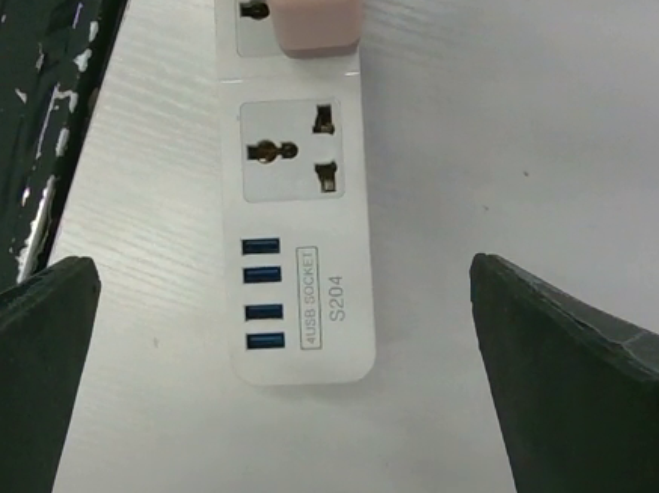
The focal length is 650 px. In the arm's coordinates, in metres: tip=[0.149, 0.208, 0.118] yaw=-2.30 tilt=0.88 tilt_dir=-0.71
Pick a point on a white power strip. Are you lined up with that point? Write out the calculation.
White power strip: at (291, 131)
Going straight down, the gripper lands at: (285, 243)
Error right in the picture: about 0.002 m
Error up in the picture: about 0.038 m
Picture right, in the arm's axes = (cos(yaw), sin(yaw)) = (cos(-2.30), sin(-2.30)) = (-0.666, -0.746)
Picture up, in the arm's axes = (-sin(yaw), cos(yaw)) = (0.746, -0.666)
Move = error right * picture right + error up * picture up = 0.002 * (-0.666, -0.746) + 0.038 * (0.746, -0.666) = (0.027, -0.027) m
Goal = tip + move = (0.149, 0.208) + (0.027, -0.027) = (0.176, 0.181) m
Length of the move = sqrt(0.027^2 + (-0.027)^2) = 0.038 m
Lined up (within 0.02 m)? 0.038 >= 0.02, so no
